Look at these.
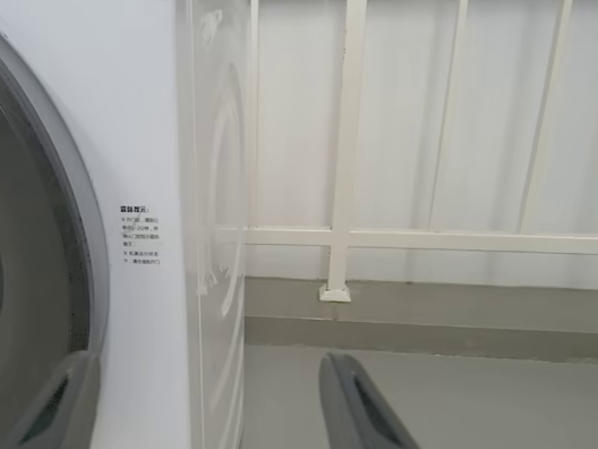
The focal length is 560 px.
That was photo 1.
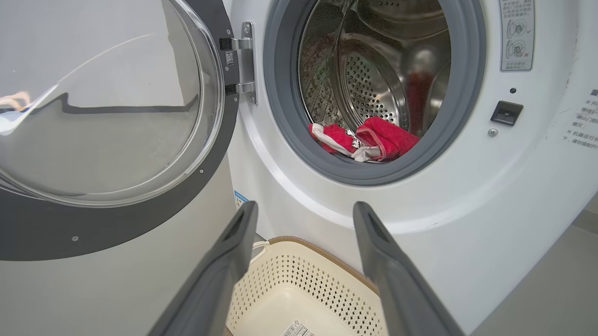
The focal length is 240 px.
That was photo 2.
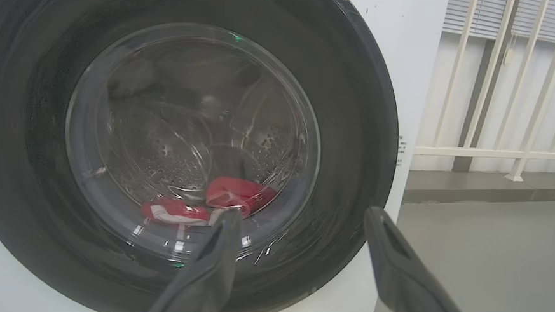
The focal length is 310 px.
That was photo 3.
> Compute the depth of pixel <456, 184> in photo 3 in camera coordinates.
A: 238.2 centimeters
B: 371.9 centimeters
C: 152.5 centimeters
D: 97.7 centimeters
C
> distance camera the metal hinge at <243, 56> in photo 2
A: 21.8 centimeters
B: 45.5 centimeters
B
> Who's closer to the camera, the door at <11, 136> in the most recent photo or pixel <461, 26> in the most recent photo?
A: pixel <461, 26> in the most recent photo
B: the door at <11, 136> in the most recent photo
B
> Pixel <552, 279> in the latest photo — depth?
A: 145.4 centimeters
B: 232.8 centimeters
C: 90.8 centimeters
C
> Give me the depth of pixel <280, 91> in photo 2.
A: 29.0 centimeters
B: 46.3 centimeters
B
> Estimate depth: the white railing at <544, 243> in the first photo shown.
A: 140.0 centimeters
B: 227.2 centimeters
A
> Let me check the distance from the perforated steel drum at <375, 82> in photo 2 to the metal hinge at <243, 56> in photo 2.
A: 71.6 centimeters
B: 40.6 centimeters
B
